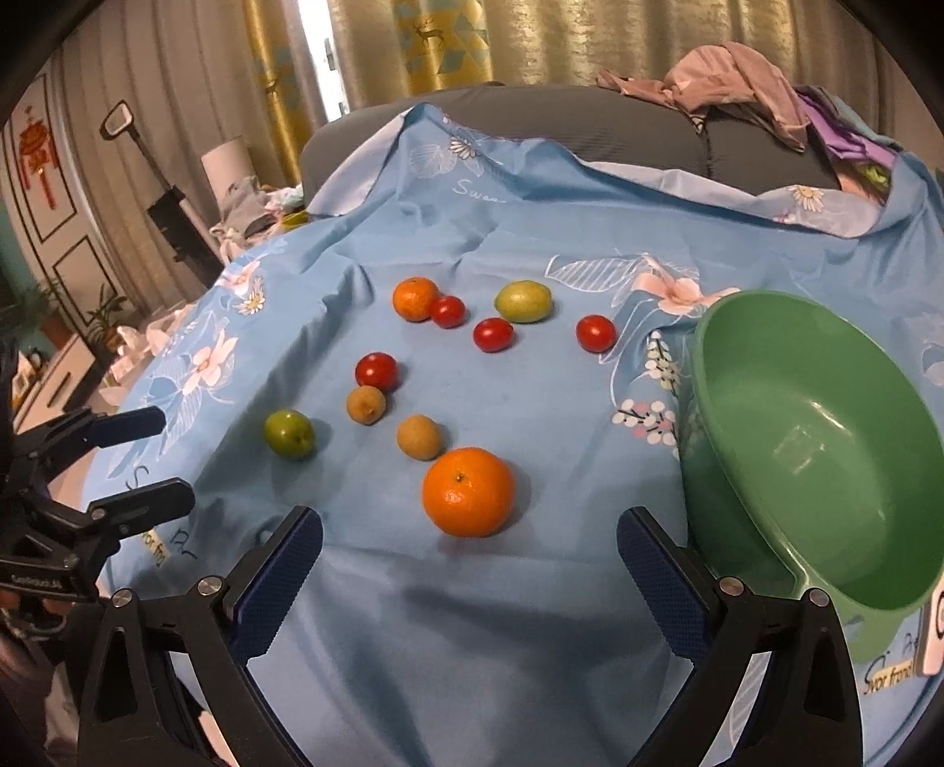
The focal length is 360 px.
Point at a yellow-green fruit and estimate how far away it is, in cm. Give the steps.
Pixel: (525, 299)
Opposite edges: (494, 301), (553, 301)
Span in pixels = 553 − 494 = 59 px
Actual span ≈ 4.7 cm
Distance = focal length × actual span ÷ span in pixels = 360 × 4.7 ÷ 59 = 28.7 cm
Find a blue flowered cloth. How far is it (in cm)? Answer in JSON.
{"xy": [420, 645], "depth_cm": 13.6}
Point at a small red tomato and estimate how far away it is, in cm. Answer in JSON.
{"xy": [597, 334], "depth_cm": 24.5}
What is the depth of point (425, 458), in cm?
21.2
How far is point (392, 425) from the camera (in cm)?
23.9
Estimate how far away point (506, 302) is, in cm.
27.8
